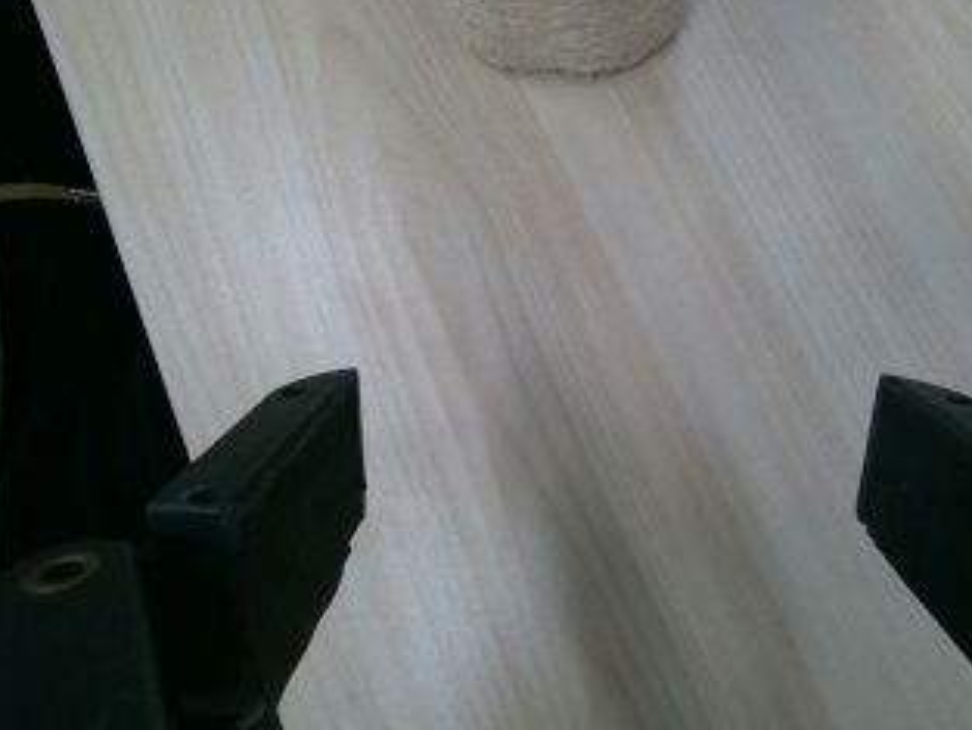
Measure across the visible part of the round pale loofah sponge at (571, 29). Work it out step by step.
Real size ≈ 5.0 cm
Opposite edges: (461, 29), (675, 29)
Size in the image = 675 - 461 = 214 px
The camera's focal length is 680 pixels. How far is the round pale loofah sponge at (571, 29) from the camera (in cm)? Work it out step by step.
Depth = focal length × real size / size in the image = 680 × 5.0 / 214 = 15.9 cm
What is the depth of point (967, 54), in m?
0.149
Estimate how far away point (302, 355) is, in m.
0.157
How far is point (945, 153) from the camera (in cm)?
14.6
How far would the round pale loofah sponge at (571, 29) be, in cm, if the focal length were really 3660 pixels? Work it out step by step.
Depth = focal length × real size / size in the image = 3660 × 5.0 / 214 = 85.5 cm
